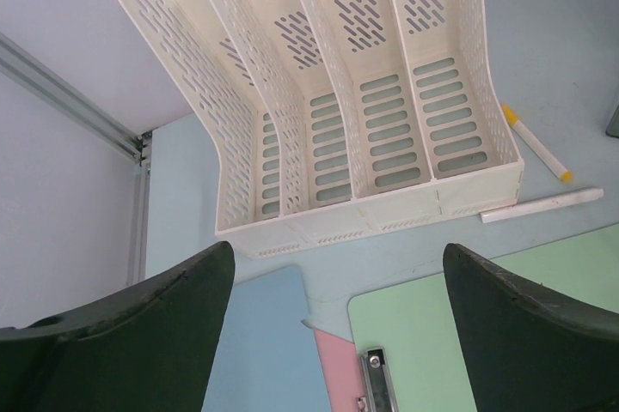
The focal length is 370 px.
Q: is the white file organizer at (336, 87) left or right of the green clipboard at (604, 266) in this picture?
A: Left
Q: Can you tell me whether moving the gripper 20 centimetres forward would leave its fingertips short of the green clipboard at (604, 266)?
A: No
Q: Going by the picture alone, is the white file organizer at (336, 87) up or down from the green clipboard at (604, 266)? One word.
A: Up
